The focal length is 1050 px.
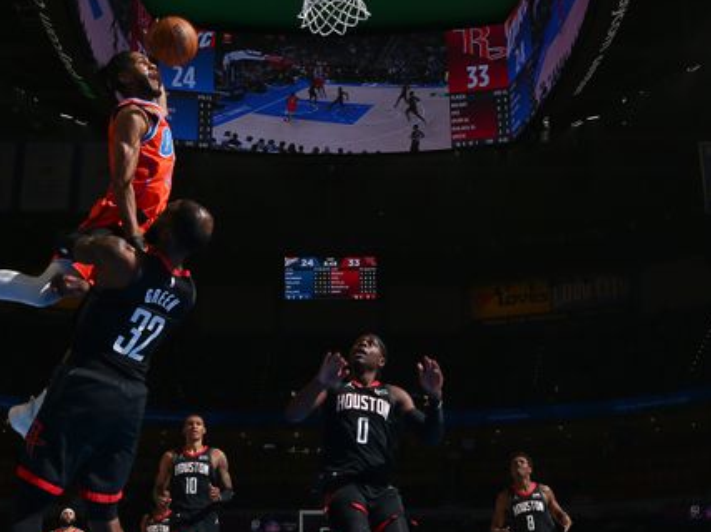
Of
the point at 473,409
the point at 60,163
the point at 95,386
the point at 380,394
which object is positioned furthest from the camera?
the point at 473,409

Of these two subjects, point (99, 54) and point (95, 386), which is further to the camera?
point (99, 54)

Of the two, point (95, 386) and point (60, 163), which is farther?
point (60, 163)

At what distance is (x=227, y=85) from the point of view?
14.6 meters

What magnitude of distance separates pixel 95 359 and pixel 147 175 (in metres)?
1.22

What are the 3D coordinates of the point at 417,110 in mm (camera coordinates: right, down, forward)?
(869, -2215, 15045)

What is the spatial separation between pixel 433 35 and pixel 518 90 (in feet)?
5.51

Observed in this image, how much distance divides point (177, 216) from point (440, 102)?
10443 millimetres

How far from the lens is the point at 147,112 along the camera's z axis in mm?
5346

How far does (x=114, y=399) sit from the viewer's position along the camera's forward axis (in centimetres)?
494

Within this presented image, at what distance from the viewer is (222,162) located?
27081mm

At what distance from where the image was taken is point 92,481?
198 inches

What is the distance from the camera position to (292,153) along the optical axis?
1476cm

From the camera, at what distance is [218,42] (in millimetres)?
14707

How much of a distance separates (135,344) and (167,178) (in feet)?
3.97

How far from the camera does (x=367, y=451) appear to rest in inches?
265

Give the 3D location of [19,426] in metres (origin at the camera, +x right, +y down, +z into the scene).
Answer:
(-1.69, 0.81, 5.19)

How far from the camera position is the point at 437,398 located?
6.66 meters

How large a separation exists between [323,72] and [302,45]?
49 cm

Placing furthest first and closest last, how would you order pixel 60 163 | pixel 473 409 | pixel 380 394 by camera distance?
1. pixel 473 409
2. pixel 60 163
3. pixel 380 394

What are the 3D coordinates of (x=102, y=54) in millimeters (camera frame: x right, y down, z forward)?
(-2992, -2508, 12309)

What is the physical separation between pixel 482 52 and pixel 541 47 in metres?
1.71

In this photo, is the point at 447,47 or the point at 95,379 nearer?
the point at 95,379
